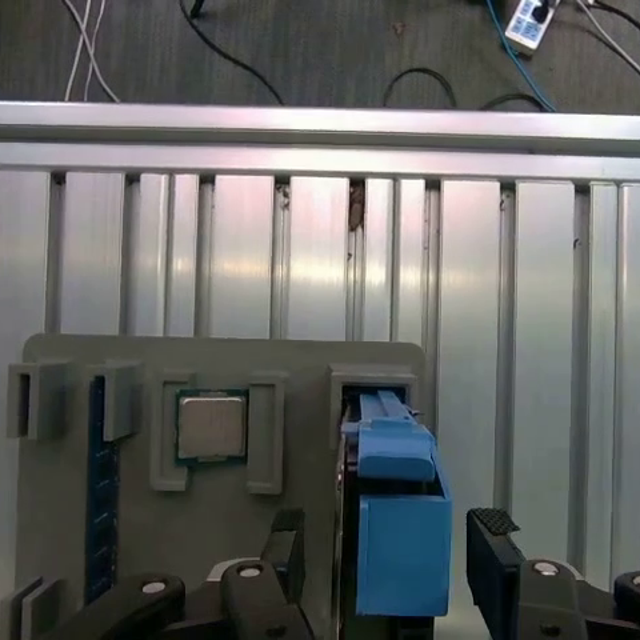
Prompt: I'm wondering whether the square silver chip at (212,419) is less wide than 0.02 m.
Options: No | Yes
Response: No

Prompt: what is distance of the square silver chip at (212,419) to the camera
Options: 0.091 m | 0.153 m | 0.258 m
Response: 0.258 m

